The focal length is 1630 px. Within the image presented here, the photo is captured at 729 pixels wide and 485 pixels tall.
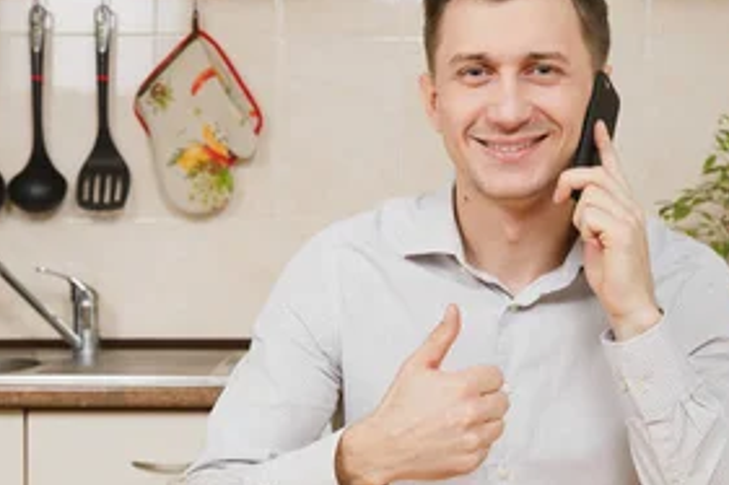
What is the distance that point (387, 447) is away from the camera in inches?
62.5

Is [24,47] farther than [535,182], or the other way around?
[24,47]

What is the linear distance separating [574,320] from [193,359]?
1.31 meters

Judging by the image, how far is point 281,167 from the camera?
332cm

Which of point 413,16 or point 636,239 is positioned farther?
point 413,16

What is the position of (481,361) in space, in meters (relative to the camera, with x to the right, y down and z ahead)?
(0.14, 0.14, 1.95)

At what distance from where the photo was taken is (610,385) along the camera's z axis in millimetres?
1918

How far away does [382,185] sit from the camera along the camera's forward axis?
3.31 m

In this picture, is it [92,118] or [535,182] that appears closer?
[535,182]

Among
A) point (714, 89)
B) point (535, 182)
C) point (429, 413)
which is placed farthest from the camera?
point (714, 89)

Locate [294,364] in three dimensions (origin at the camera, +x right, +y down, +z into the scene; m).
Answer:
(-0.08, 0.15, 1.95)

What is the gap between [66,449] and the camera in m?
2.73

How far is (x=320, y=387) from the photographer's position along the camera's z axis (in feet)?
6.40

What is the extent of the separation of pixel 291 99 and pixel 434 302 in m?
1.39

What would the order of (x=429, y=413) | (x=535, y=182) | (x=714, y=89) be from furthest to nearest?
(x=714, y=89) → (x=535, y=182) → (x=429, y=413)

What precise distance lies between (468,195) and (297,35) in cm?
143

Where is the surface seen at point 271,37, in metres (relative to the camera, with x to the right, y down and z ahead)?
(-0.19, -0.42, 3.31)

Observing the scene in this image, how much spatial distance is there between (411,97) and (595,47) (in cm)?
139

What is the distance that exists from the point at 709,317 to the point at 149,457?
1.17 meters

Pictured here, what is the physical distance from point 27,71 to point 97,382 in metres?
0.87

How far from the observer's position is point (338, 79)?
3.31 m

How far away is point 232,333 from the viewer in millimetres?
3334

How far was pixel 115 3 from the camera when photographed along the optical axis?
3320mm
